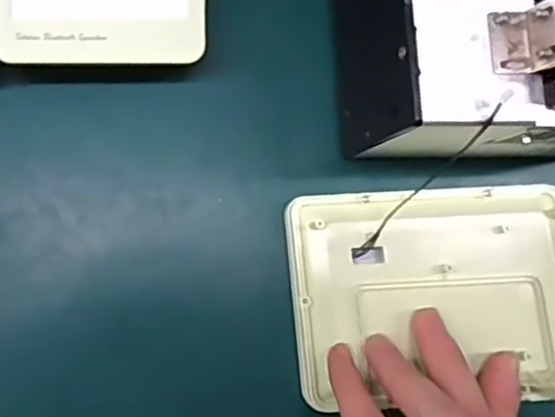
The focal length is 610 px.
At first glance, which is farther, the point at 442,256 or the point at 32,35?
the point at 442,256

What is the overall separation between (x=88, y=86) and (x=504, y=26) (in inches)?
7.22

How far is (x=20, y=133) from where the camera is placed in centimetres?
28.4

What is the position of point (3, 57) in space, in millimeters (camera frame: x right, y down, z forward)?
(-124, -69, 253)

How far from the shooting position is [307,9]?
0.335m

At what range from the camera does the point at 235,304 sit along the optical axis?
0.308 m

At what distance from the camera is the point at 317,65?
12.92 inches

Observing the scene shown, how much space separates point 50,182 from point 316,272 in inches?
5.36

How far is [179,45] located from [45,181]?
9.4cm

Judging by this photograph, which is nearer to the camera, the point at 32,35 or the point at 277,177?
the point at 32,35

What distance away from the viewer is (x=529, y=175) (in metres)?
0.352

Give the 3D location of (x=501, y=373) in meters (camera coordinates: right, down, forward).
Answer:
(0.093, 0.071, 0.306)

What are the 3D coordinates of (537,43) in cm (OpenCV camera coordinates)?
(9.7, -6.5, 26.2)

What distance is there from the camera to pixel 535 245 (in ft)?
1.064

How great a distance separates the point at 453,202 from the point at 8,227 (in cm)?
21.8

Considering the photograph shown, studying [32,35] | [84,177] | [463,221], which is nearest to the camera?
[32,35]

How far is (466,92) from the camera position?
0.266m

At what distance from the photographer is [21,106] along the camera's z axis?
0.284m

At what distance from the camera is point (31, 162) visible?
0.284m

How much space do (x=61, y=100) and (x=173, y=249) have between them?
9.4cm

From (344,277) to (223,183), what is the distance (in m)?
0.072

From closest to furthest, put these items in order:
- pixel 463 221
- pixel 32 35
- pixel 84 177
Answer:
pixel 32 35, pixel 84 177, pixel 463 221
